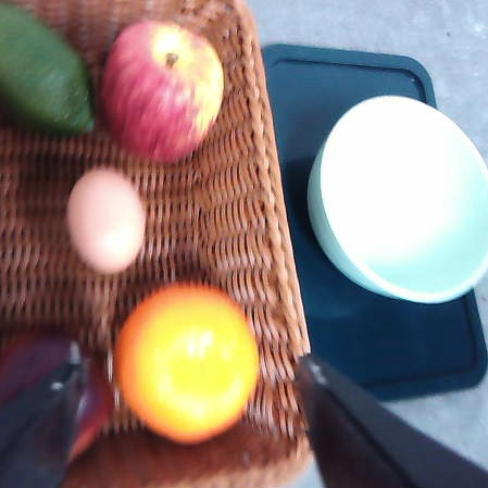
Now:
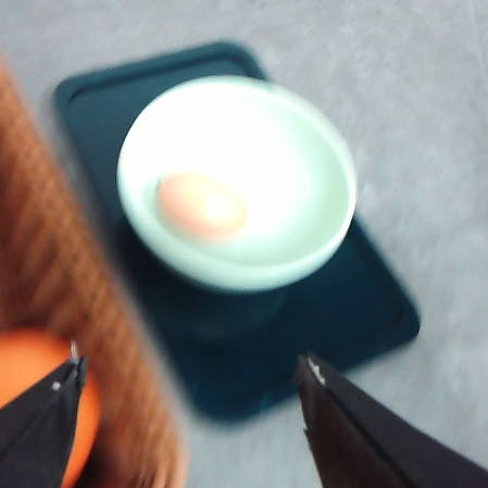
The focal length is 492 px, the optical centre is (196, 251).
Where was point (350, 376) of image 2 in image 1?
[421, 394]
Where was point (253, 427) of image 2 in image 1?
hidden
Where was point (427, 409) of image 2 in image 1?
[467, 438]
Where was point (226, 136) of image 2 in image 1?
[395, 155]
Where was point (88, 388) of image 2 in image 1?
[255, 342]
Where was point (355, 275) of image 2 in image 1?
[450, 313]
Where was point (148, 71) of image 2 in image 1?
[341, 62]
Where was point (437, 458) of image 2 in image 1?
on the gripper
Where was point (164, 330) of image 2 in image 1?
hidden
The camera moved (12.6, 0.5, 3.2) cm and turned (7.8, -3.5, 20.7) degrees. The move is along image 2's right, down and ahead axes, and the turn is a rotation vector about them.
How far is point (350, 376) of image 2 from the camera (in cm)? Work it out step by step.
Same point in image 1: (421, 394)
Lens distortion: small
With the camera's turn undone = (421, 394) rotated by (-7.8, 3.5, -20.7) degrees = (519, 372)
Shift in x = 519 - 350 = 169 px
Pixels from centre = 519 - 196 = 323 px
Depth = (focal length * move right - pixels from centre * move ahead) / shift = (492 * 12.6 - 323 * 3.2) / 169 = (6199.2 - 1033.6) / 169 = 5165.6 / 169 = 30.6 cm
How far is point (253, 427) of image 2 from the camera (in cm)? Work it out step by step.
Same point in image 1: hidden, so can't triangulate
Depth by eye ≈ 28.8 cm
